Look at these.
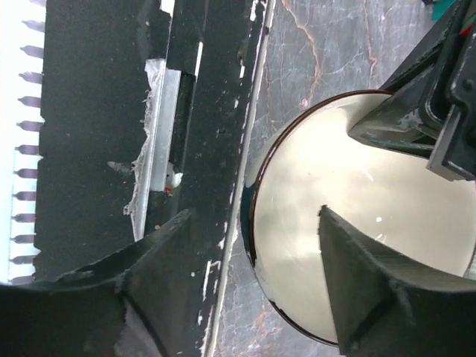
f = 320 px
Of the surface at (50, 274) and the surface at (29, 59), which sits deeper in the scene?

surface at (50, 274)

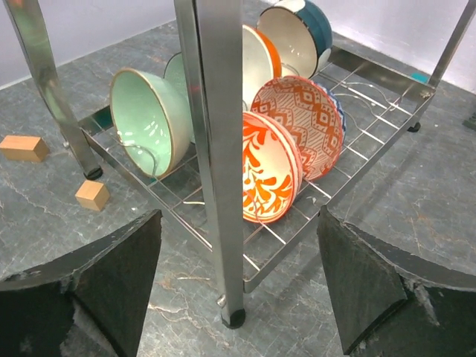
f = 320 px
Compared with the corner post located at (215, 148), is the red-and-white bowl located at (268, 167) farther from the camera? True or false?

true

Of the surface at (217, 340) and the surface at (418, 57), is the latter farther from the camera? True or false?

true

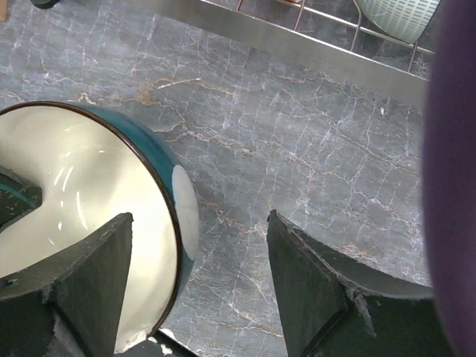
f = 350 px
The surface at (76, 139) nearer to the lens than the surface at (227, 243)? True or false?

true

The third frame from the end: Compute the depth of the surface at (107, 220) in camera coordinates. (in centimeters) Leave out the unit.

17.7

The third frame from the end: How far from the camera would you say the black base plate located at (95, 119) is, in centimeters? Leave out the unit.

16.2

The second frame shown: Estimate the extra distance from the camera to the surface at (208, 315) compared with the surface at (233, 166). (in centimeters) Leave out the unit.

16.6

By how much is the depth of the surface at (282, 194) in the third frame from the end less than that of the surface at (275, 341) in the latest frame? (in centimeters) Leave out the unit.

8.5

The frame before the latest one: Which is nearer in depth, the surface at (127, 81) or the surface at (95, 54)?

surface at (127, 81)

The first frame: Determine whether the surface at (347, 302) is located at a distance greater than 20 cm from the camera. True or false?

false

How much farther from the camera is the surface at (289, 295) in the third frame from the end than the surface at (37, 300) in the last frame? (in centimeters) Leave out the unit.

8.3

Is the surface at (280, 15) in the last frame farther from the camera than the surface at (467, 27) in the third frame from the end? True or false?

true

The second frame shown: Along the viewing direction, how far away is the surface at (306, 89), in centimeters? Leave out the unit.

32.9

